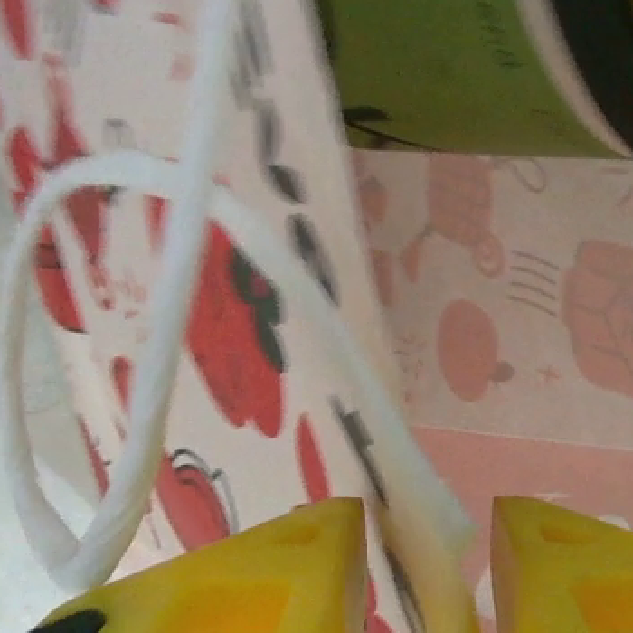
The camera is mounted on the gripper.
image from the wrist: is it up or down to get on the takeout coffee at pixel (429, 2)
up
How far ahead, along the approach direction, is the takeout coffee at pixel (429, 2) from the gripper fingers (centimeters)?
4.5
